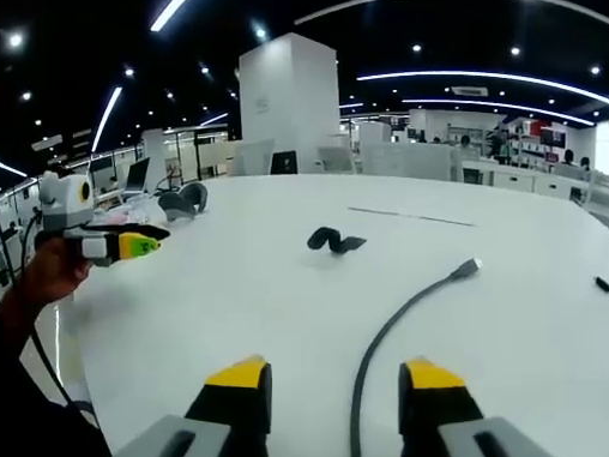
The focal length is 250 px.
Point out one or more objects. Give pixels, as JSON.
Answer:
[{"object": "black cable", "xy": [385, 328]}]

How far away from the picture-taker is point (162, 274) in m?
0.334

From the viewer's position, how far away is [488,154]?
452.5 cm

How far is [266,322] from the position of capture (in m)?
0.219

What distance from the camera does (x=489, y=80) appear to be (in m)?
3.751

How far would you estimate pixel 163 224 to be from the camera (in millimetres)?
630

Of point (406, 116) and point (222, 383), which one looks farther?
point (406, 116)

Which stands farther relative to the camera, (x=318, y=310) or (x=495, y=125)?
(x=495, y=125)

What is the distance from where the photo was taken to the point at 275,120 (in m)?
2.960

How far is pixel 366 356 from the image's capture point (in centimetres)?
16.0

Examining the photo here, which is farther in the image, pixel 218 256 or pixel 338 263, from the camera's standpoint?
pixel 218 256

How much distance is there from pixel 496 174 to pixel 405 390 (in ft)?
7.939

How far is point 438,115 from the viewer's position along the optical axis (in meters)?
5.128

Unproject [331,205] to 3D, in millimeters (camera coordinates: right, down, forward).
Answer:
(67, -57, 620)

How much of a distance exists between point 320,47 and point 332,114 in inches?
41.38

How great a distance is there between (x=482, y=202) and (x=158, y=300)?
75.4cm

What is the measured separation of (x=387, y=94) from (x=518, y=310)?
635.1 cm

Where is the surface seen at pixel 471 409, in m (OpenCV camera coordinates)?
(0.054, 0.061, 0.053)
